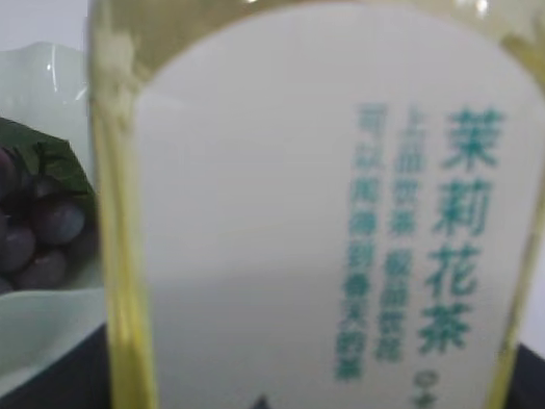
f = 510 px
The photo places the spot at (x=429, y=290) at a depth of sixty-nine millimetres.
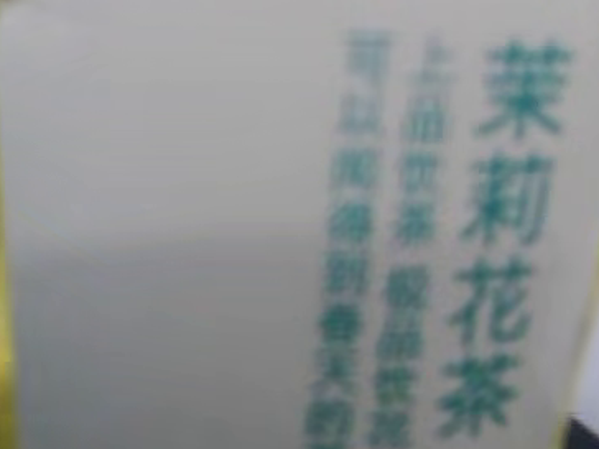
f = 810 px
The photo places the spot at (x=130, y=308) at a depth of sixty-one millimetres.
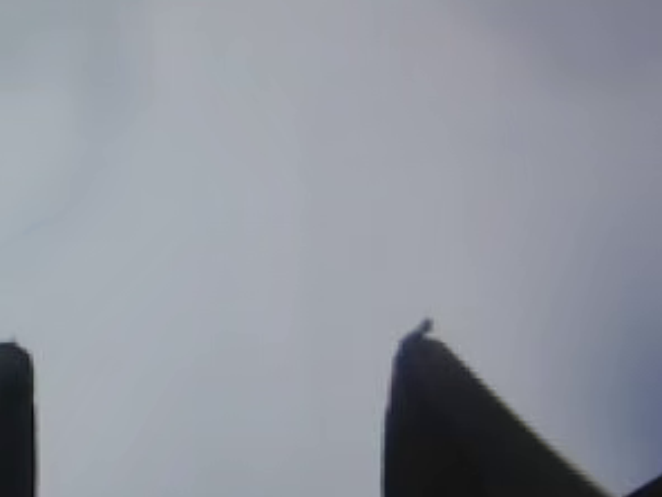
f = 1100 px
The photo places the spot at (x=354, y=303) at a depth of two hundred ninety-eight millimetres.
